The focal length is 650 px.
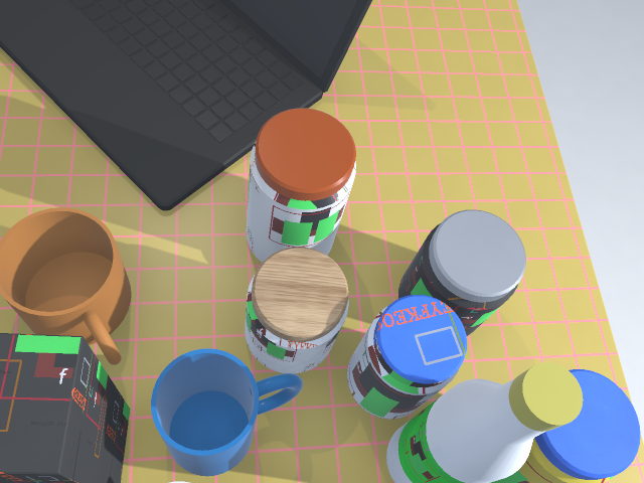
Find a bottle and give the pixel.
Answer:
(483, 428)

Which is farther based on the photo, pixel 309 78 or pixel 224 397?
pixel 309 78

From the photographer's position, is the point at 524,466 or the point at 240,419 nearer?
the point at 524,466

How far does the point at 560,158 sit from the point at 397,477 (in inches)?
14.44

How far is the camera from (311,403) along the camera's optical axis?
0.525 meters

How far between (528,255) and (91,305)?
1.277 feet

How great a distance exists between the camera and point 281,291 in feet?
1.514

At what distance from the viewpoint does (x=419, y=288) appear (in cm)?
51.4

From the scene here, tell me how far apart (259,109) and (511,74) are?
0.929 ft

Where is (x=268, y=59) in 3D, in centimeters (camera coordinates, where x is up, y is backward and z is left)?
(18.3, -65.7, 5.4)

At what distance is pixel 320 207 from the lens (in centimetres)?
46.6

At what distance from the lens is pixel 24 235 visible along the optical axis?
492mm

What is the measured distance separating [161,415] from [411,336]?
0.175 metres

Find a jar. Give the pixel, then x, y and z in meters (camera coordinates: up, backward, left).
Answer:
[299, 181], at (0.041, -0.450, 0.016)

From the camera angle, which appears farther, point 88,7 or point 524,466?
point 88,7

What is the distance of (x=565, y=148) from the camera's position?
6.058ft

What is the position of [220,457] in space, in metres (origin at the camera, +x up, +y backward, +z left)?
(-0.137, -0.414, 0.064)

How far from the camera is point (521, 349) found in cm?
56.9

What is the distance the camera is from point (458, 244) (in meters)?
0.485
